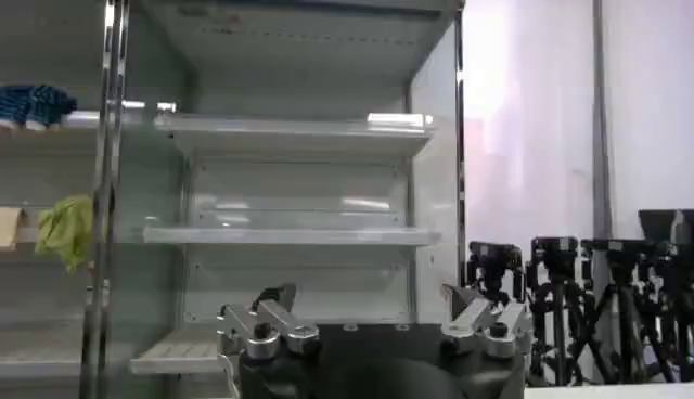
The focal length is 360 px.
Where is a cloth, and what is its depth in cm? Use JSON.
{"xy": [66, 220], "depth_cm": 99.8}
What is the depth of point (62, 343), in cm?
109.5
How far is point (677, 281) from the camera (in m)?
1.346
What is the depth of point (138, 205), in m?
1.048
